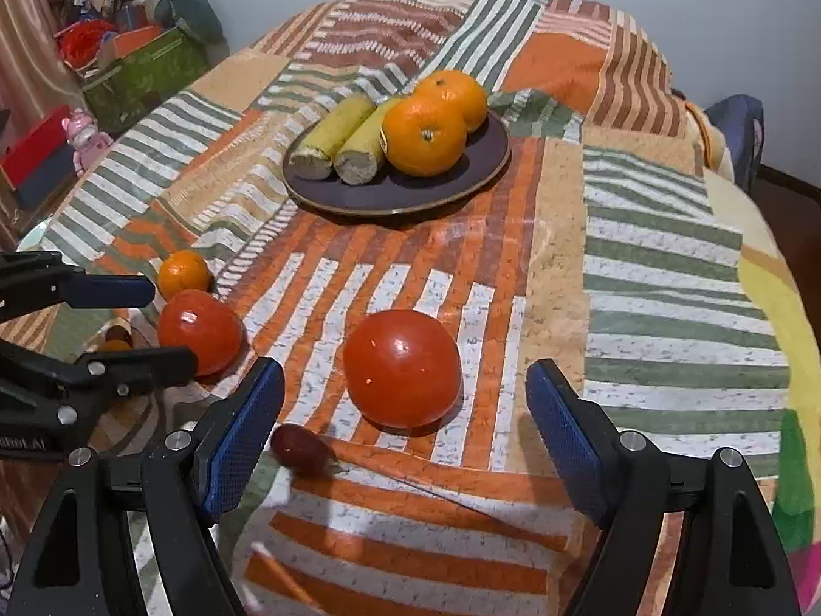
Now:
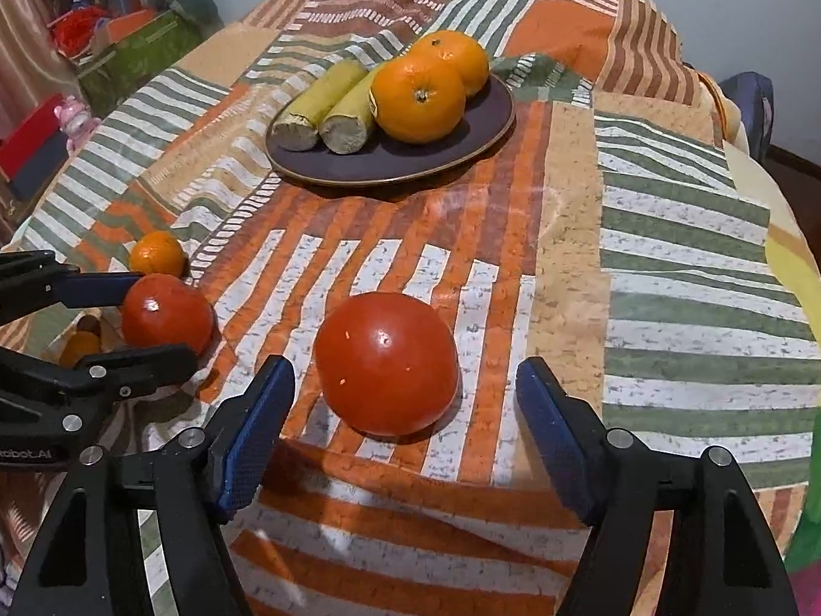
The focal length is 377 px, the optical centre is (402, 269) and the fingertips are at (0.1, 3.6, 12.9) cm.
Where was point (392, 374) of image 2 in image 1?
[409, 377]
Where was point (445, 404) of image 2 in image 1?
[449, 403]
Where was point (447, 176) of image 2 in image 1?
[449, 208]
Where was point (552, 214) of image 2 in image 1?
[542, 243]
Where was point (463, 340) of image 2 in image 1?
[464, 350]
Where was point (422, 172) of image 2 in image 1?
[427, 204]
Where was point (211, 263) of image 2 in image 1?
[237, 281]
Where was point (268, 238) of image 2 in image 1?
[289, 261]
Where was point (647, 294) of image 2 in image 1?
[622, 312]
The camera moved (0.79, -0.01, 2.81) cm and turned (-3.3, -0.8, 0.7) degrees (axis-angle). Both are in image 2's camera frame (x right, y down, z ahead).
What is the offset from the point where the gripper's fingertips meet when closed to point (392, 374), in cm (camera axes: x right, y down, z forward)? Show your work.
Match in image 1: (409, 377)
Lens distortion: small
With the camera's turn undone = (409, 377) rotated by (3.3, 0.8, -0.7) degrees = (415, 354)
Shift in x = 415 − 392 = 23 px
Pixels from centre = 415 − 402 = 13 px
Depth = (focal length × move right − pixels from centre × move ahead) ÷ shift = (377 × 0.79 − 13 × 2.81) ÷ 23 = (297.83 − 36.53) ÷ 23 = 261.3 ÷ 23 = 11.4 cm
Right of the camera = (x − centre x) × depth ÷ focal length = (392 − 402) × 11.4 ÷ 377 = -0.3 cm
Down from the camera = (y − centre y) × depth ÷ focal length = (374 − 269) × 11.4 ÷ 377 = 3.2 cm
From the fingertips = (right, down, depth) − fingertips = (-0.3, 3.2, 11.4) − (0.1, 3.6, 12.9) = (-0.4, -0.4, -1.5) cm
If I closed now, would that point be between the fingertips? yes
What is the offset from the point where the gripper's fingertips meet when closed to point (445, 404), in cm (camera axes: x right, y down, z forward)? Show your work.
Match in image 1: (449, 403)
Lens distortion: small
With the camera's turn undone = (449, 403) rotated by (3.3, 0.8, -0.7) degrees = (455, 379)
Shift in y = 379 − 404 = -25 px
Pixels from centre = 379 − 269 = 110 px
Depth = (focal length × move down − pixels from centre × move ahead) ÷ shift = (377 × (-0.01) − 110 × 2.81) ÷ (-25) = (-3.77 − 309.1) ÷ (-25) = -312.87 ÷ (-25) = 12.5 cm
Right of the camera ≈ 1.5 cm
Down from the camera ≈ 4.7 cm
From the fingertips = (right, down, depth) − fingertips = (1.5, 4.7, 12.5) − (0.1, 3.6, 12.9) = (1.4, 1.1, -0.4) cm
If I closed now, would that point be between the fingertips? yes
